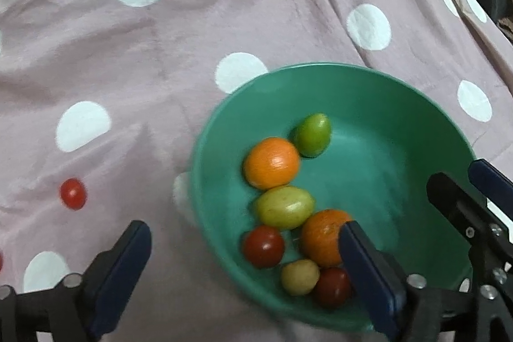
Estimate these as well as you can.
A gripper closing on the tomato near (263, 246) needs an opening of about 3 cm.
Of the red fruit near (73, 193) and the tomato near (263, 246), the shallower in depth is the tomato.
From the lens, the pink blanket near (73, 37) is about 23 cm away.
